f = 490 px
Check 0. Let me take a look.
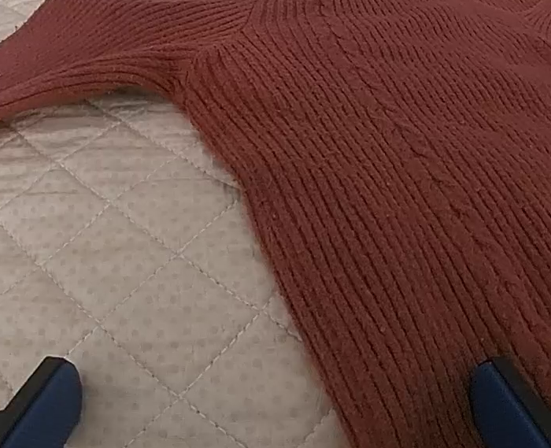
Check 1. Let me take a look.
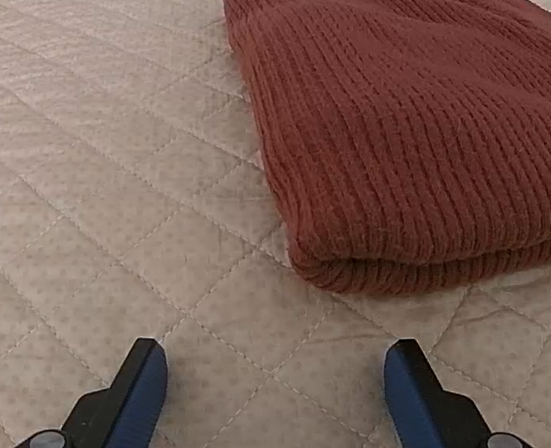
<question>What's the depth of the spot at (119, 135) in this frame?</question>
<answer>187 millimetres</answer>
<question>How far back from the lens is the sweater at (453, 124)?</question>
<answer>128 millimetres</answer>
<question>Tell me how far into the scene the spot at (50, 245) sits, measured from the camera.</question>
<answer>149 millimetres</answer>
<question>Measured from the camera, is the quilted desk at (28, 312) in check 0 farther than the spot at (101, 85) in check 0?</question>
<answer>No</answer>
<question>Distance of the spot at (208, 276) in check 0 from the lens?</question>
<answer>133 millimetres</answer>
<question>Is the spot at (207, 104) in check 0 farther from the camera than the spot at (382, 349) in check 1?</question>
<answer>Yes</answer>
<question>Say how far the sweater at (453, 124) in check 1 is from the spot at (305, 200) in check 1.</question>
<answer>49 millimetres</answer>
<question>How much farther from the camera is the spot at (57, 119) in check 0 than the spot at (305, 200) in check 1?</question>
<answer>57 millimetres</answer>
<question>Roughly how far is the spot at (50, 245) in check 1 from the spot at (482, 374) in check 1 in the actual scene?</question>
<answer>139 millimetres</answer>
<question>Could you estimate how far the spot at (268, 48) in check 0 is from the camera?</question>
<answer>184 millimetres</answer>
